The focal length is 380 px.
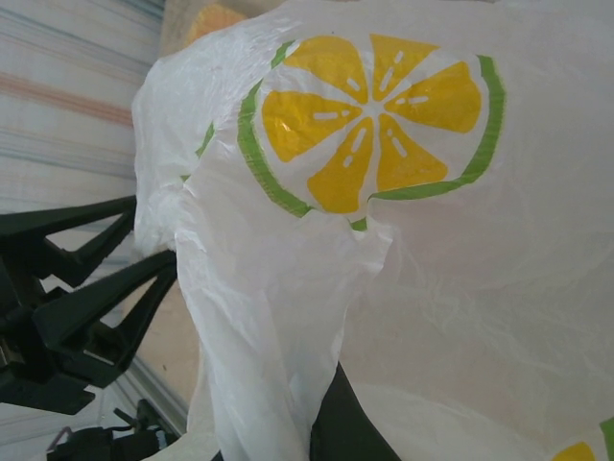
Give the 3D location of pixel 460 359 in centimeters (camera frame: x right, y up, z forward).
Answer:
(10.1, -8.5, 24.3)

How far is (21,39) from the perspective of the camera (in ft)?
2.09

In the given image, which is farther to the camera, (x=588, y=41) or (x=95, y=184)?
(x=95, y=184)

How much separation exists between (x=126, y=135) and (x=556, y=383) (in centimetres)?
80.2

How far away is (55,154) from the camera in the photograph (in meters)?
0.69

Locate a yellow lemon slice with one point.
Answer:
(369, 125)

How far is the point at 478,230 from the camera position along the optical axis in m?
0.25

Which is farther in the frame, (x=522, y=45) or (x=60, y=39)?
(x=60, y=39)

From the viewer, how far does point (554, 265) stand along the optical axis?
8.84 inches

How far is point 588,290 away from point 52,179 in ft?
2.63

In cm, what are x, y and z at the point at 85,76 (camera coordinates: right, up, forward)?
(-41.3, 28.6, 70.6)

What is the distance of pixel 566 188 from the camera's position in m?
0.22

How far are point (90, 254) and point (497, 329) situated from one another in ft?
0.86

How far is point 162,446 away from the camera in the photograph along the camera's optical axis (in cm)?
53.5

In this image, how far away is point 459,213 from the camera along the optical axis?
0.25m

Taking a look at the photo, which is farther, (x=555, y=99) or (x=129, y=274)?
(x=555, y=99)

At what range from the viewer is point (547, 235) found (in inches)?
8.96

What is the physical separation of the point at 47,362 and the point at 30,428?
0.74 meters
